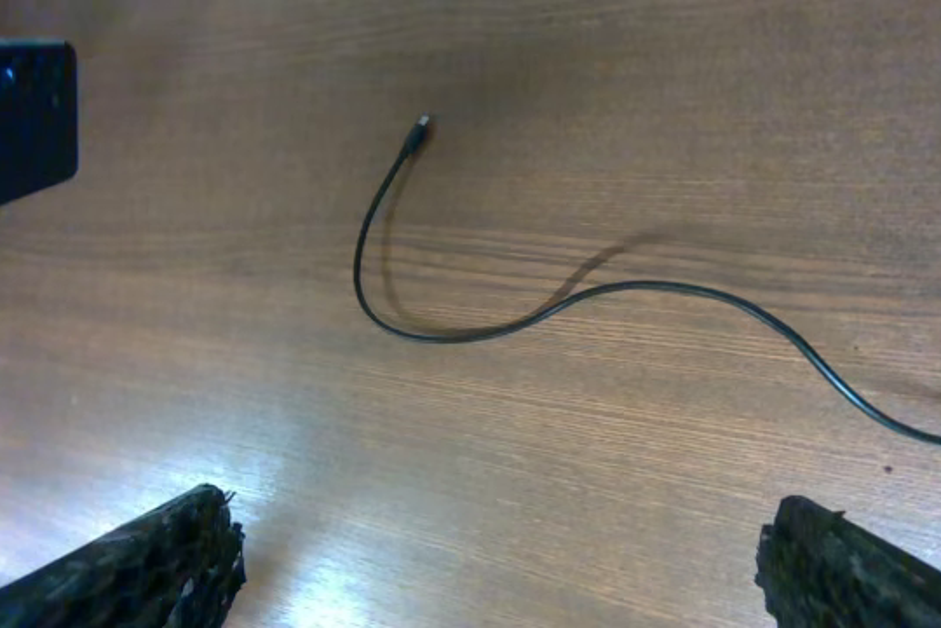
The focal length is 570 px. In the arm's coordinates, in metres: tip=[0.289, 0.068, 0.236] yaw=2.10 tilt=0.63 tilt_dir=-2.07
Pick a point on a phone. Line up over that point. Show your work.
Phone: at (13, 75)
Where the gripper would land: (658, 414)
Offset right in the image ~ -0.275 m
Offset up in the image ~ 0.161 m
Image right, in the arm's axes = (cos(yaw), sin(yaw)) = (cos(2.10), sin(2.10)) = (-0.505, 0.863)
Image up, in the arm's axes = (-sin(yaw), cos(yaw)) = (-0.863, -0.505)
Move = offset right * image right + offset up * image up = -0.275 * (-0.505, 0.863) + 0.161 * (-0.863, -0.505) = (0.000, -0.319) m
Goal = tip + move = (0.289, 0.068) + (0.000, -0.319) = (0.289, -0.251) m
Length of the move = sqrt(0.000**2 + (-0.319)**2) = 0.319 m
Lined up to begin with (within 0.02 m)? 0.319 >= 0.02, so no
